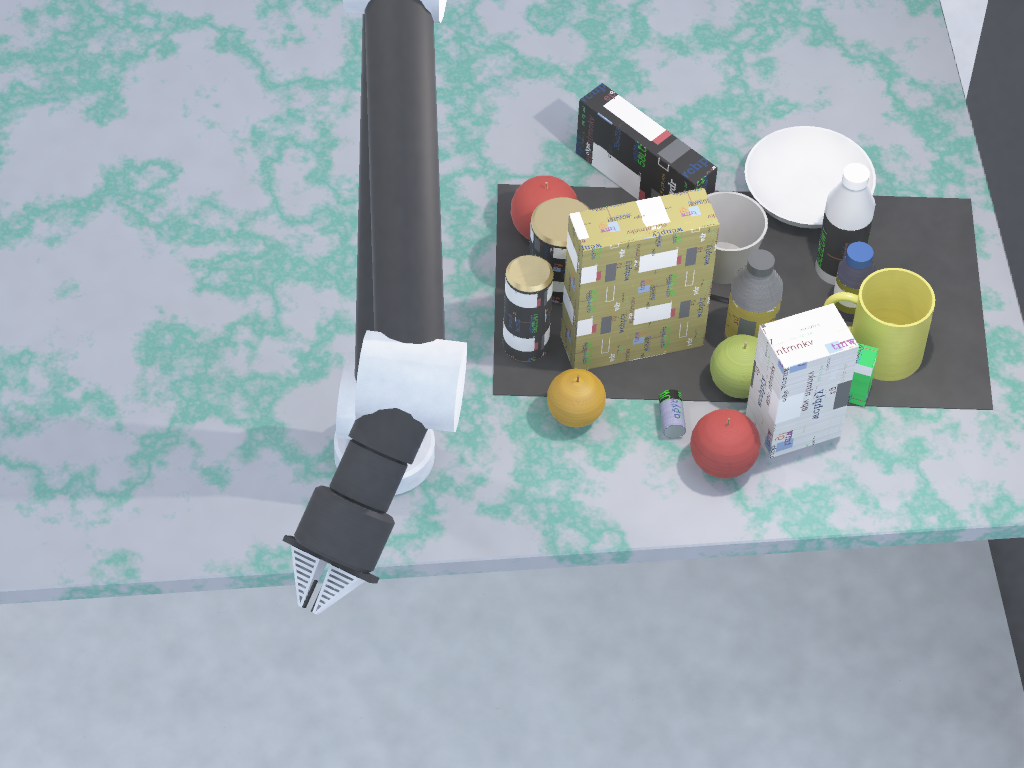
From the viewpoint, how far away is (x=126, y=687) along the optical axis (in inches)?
159.40

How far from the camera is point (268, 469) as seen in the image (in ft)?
10.747

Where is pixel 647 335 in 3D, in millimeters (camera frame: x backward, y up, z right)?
(-3351, 55, 154)

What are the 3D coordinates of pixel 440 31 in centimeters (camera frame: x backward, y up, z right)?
(-369.2, 44.0, -8.9)

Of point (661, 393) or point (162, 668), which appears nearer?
point (661, 393)

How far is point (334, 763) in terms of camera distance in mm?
3986

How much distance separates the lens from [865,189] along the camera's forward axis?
335.5cm

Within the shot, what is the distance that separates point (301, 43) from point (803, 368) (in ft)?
2.808

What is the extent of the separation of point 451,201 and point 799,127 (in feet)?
1.409

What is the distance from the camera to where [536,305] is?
10.802ft

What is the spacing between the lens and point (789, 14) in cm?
372.8

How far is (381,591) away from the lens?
4157 mm

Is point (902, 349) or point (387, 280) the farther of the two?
point (902, 349)

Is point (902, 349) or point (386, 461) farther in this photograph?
point (902, 349)

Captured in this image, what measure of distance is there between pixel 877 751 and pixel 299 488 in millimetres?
1125

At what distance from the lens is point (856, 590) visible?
418.2cm

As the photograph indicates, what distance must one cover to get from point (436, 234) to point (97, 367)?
735 mm

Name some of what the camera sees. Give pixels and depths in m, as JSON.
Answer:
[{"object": "bowl", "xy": [801, 172], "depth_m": 3.559}, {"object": "bottle", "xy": [754, 295], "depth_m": 3.305}]
